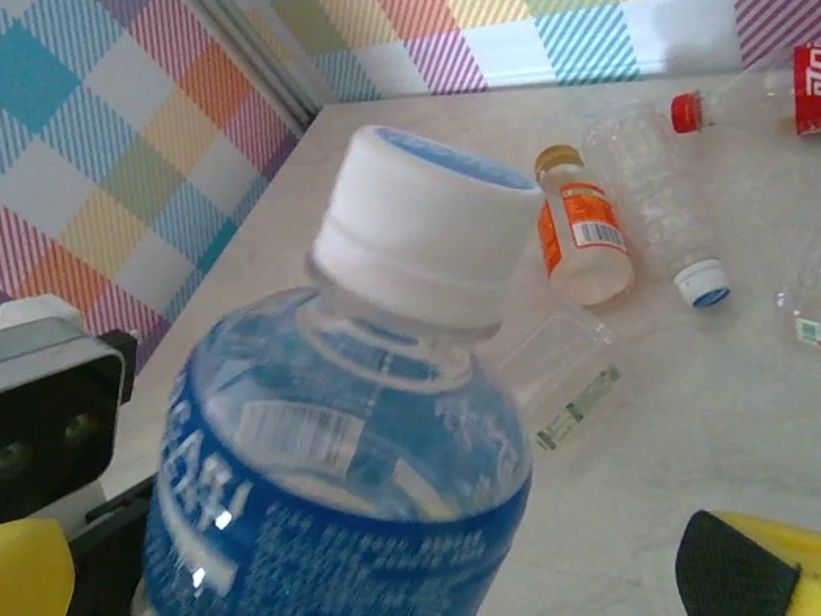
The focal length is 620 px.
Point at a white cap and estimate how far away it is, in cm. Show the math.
Location: (704, 283)
Edges: (693, 264), (712, 303)
Span in the image = sqrt((712 - 693)^2 + (303 - 264)^2) = 43 px
Physical span: about 3.0 cm
Depth = focal length * physical span / span in the image = 620 * 3.0 / 43 = 43.3 cm
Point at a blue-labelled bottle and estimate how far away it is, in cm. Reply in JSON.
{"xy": [326, 537], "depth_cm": 9.5}
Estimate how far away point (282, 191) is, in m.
0.836
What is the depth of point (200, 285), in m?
0.818
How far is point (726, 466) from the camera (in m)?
0.366
